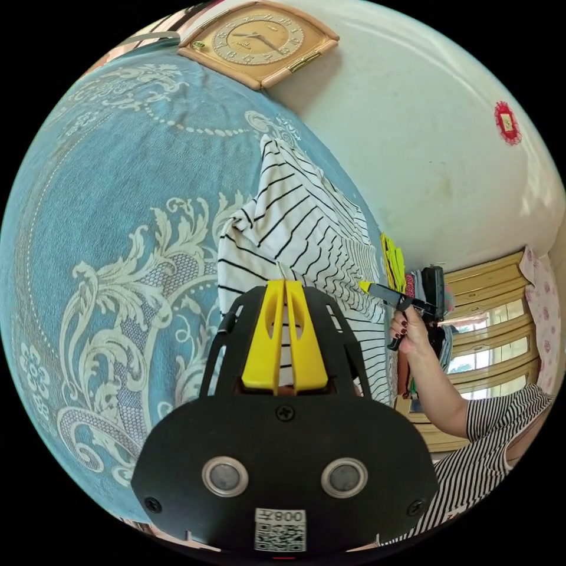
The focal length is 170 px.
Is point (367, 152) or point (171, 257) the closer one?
point (171, 257)

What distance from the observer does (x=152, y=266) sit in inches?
6.65

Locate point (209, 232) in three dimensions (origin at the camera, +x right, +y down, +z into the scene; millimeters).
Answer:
(-118, -87, 239)

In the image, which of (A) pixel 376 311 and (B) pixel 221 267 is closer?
(B) pixel 221 267

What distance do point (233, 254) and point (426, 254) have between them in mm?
2535

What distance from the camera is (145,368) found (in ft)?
0.45

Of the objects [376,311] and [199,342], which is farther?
[376,311]

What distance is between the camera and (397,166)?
33.42 inches

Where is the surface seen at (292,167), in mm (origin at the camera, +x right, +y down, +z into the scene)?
(28, -377, 441)

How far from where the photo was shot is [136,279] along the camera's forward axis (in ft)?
0.50

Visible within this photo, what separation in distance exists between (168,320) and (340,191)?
2.901 feet

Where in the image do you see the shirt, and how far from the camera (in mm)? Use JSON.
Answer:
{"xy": [306, 224], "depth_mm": 413}

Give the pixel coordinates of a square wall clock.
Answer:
(259, 38)

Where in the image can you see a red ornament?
[506, 123]

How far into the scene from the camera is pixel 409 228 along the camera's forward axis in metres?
1.40

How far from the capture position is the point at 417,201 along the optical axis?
1.08 meters

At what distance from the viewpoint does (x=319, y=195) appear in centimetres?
52.7

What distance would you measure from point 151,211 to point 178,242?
6.3 centimetres

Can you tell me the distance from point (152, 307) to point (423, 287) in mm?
2439

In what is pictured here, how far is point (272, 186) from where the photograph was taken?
1.110 feet
